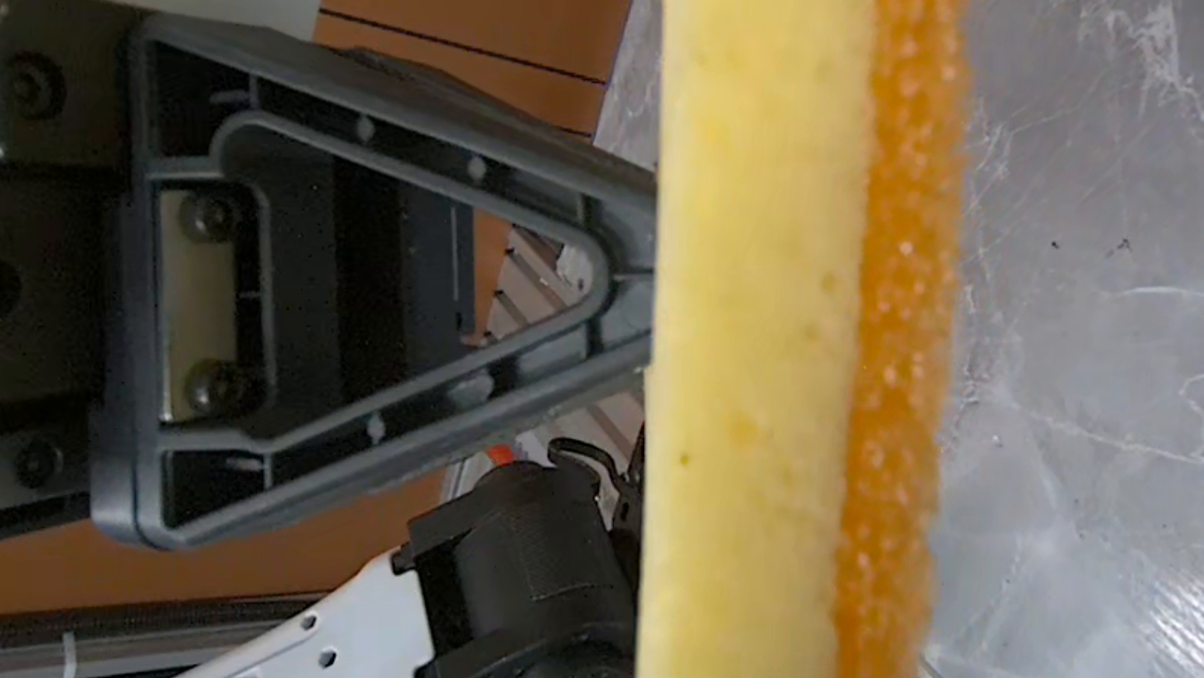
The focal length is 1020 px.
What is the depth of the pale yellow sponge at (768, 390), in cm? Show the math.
Actual span ≈ 1.9 cm
Edges: (647, 386), (945, 397)
Span in the image = √((945 − 647)² + (397 − 386)²) = 298 px
Distance from the camera = focal length × actual span ÷ span in the image = 1020 × 1.9 ÷ 298 = 6.5 cm
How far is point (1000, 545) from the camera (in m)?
0.366
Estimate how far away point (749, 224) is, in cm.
6.3
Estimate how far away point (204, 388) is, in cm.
13.4
